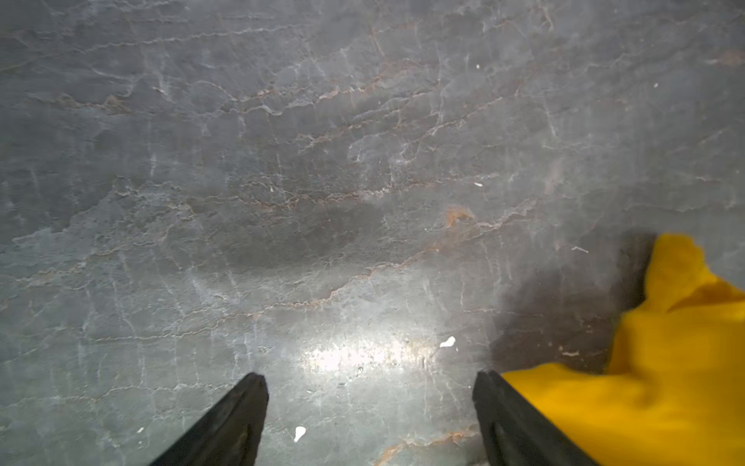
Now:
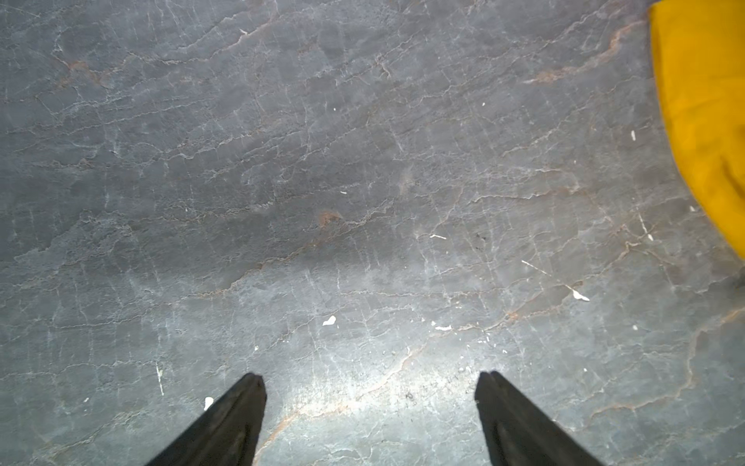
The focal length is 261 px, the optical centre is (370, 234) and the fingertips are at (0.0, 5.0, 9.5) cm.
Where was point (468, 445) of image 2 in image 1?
out of view
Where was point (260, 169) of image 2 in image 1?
[374, 142]
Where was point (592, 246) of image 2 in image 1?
[733, 272]
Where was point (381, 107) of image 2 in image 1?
[536, 72]
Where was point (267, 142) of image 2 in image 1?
[386, 104]
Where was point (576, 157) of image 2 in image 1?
[739, 166]
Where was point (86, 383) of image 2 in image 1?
[138, 410]
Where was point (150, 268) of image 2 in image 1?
[221, 266]
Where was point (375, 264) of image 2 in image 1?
[507, 278]
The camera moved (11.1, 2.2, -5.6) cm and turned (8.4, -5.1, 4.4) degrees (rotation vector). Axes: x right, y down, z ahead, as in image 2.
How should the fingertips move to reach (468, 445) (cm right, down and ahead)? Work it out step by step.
In image 1: out of view, so can't triangulate
Estimated depth ≈ 21.8 cm
Right of the camera ≈ 8.2 cm
Down from the camera ≈ 16.6 cm
From the fingertips = (right, down, depth) - fingertips = (8.2, 16.6, 21.8) - (0.0, 5.0, 9.5) = (8.2, 11.6, 12.3) cm
Between the fingers? no
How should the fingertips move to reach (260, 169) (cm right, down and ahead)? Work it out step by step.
In image 1: (374, 142)
Lens distortion: small
Without the rotation = (374, 142) rotated by (-8.4, 5.1, -4.4) degrees = (391, 182)
Shift in x = 391 - 260 = 131 px
Pixels from centre = 391 - 370 = 21 px
Depth = (focal length × move right - pixels from centre × move ahead) / shift = (261 × 11.1 - 21 × (-5.6)) / 131 = (2897.1 - (-117.6)) / 131 = 3014.7 / 131 = 23.0 cm
Right of the camera ≈ -9.8 cm
Down from the camera ≈ -5.4 cm
From the fingertips = (right, down, depth) - fingertips = (-9.8, -5.4, 23.0) - (0.0, 5.0, 9.5) = (-9.8, -10.4, 13.5) cm
Between the fingers? no
